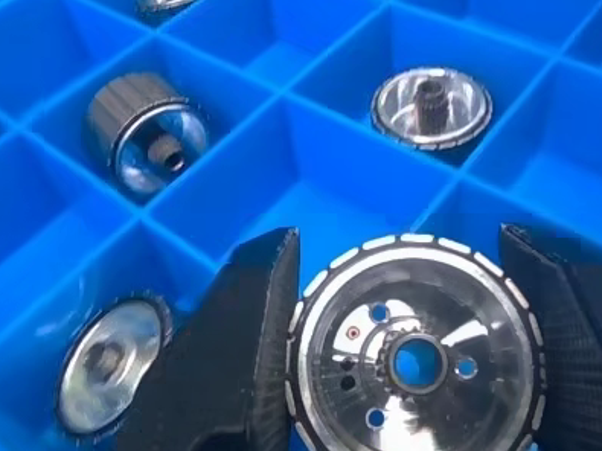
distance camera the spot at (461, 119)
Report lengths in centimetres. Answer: 16.5 centimetres.
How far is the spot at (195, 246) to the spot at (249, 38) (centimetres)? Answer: 9.3 centimetres.
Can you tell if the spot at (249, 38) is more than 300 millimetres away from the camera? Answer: No.
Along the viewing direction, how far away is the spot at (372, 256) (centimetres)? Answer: 9.3 centimetres.
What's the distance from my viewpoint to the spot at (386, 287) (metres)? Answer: 0.092 metres.
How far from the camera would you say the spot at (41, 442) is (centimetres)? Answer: 14.1 centimetres.
